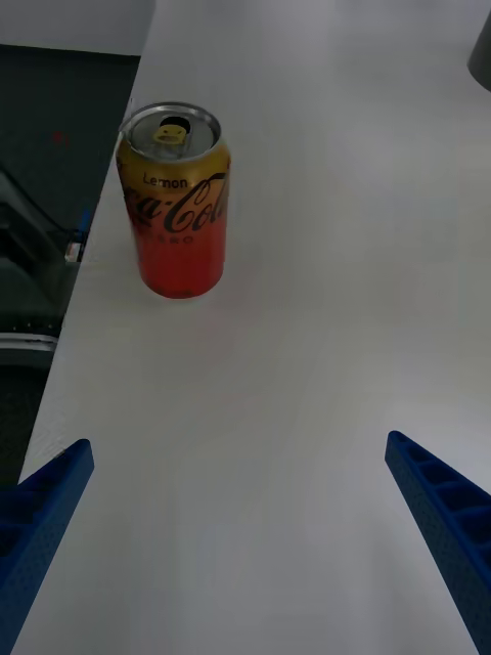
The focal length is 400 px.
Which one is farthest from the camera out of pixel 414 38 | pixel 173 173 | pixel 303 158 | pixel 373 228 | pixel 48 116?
pixel 48 116

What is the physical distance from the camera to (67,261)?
74.3 centimetres

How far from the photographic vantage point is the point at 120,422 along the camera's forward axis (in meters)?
0.25

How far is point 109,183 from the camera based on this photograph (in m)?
0.36

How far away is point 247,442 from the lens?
254mm

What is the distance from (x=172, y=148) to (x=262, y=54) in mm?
395

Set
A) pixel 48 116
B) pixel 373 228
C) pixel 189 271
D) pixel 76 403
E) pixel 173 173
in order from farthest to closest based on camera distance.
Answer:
pixel 48 116 > pixel 373 228 > pixel 189 271 > pixel 76 403 > pixel 173 173

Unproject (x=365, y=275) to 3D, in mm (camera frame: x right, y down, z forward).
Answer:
(104, -46, 338)

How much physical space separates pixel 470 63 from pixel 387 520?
61.6 centimetres

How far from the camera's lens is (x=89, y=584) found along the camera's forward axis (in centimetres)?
20.6

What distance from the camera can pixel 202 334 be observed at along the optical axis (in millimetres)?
290

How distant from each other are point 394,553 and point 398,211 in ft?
0.97

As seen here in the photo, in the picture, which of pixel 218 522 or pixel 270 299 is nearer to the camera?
pixel 218 522

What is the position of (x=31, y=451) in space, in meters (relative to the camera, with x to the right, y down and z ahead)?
(-0.125, 0.072, 0.236)

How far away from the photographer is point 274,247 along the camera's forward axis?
0.34 m

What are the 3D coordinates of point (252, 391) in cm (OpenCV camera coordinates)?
(0.7, 4.1, 27.2)

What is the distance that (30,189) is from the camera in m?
1.45

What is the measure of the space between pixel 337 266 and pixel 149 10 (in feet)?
6.80

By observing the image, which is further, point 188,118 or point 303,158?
point 303,158

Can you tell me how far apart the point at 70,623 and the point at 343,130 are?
485 mm

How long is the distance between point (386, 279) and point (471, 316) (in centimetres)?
7.4

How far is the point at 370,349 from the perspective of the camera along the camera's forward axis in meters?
0.30

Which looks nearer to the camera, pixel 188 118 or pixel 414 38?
pixel 188 118
